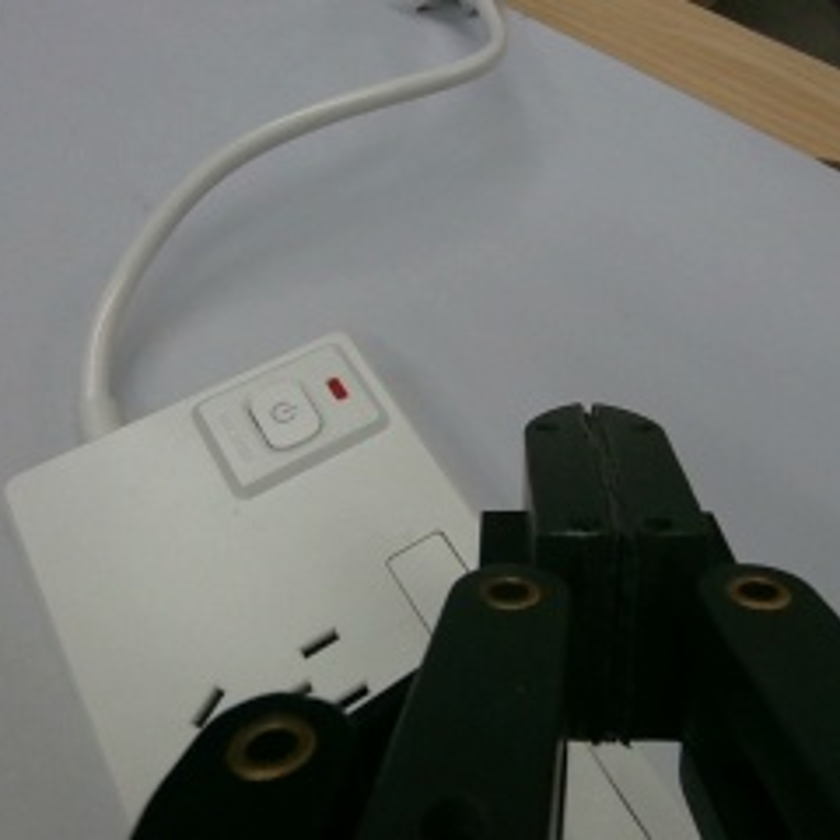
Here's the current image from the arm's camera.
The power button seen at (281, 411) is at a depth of 17.6 centimetres.
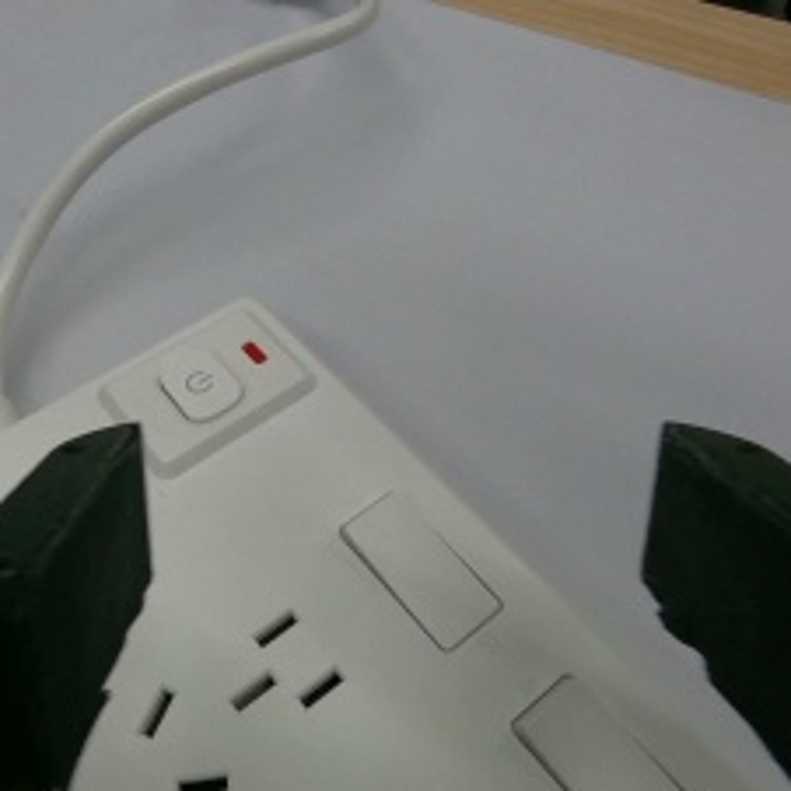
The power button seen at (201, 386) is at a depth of 15.7 centimetres.
